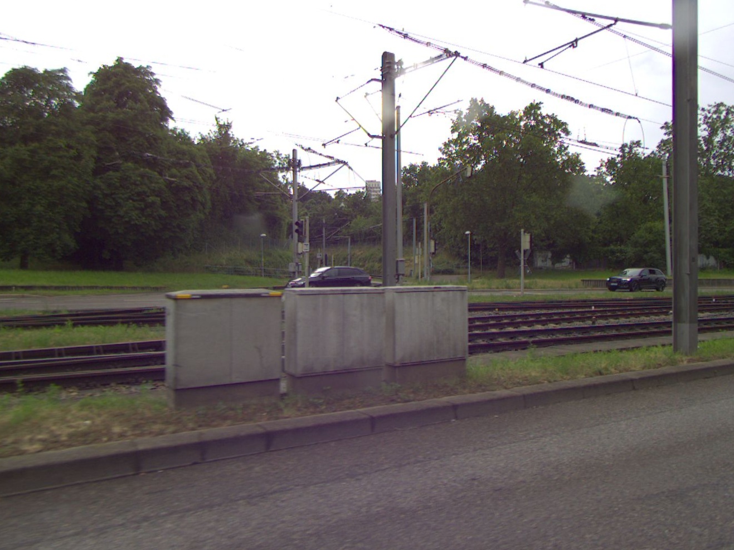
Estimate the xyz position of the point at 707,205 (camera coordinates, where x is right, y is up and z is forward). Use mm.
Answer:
(38589, 7597, 64854)

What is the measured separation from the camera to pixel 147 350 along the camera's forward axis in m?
8.50

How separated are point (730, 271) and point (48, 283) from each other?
56881mm

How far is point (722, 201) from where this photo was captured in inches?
2554

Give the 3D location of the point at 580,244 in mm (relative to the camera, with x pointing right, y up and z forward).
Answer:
(21637, 3059, 57286)

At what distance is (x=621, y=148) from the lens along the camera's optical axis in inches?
2599

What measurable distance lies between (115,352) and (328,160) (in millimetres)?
24792

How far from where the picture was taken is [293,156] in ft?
108

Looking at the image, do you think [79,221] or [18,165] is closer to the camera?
[18,165]

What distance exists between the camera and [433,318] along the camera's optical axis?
21.7ft

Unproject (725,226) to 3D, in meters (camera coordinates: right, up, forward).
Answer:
(39.27, 5.12, 62.74)

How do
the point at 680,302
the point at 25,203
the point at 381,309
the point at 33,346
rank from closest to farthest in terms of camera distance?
the point at 381,309 < the point at 33,346 < the point at 680,302 < the point at 25,203

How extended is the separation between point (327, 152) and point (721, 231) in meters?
51.7

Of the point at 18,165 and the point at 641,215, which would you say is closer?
the point at 18,165

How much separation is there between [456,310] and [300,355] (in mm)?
2211

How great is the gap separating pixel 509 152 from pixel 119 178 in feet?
103

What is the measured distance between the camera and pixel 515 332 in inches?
514

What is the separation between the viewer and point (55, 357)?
7744mm

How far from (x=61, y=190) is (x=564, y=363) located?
30700mm

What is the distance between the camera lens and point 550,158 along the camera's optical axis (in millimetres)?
49735

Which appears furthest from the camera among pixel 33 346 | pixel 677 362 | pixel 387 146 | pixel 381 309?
pixel 387 146

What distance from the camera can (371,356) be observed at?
6131mm
